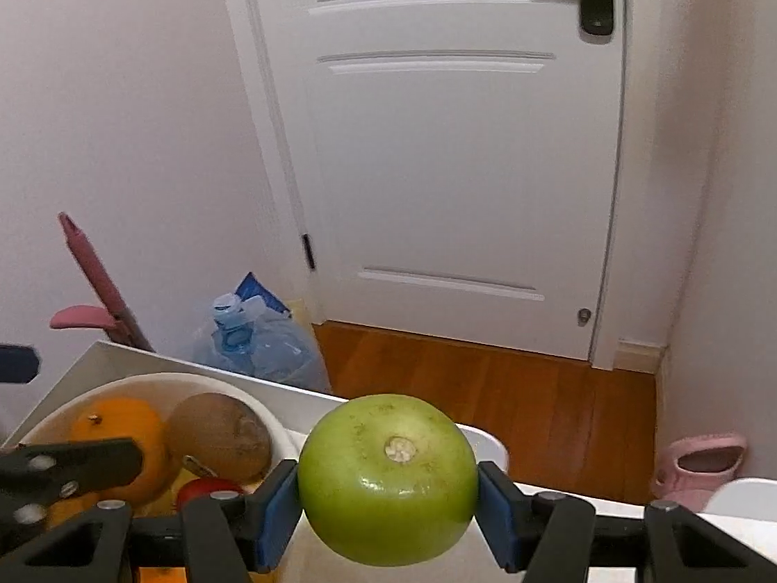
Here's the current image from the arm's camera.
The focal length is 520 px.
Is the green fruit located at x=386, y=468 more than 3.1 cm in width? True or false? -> True.
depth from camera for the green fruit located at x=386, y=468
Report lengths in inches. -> 4.6 in.
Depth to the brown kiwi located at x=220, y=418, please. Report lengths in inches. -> 9.3 in.
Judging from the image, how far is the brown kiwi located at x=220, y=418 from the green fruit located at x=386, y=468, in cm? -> 14.3 cm.
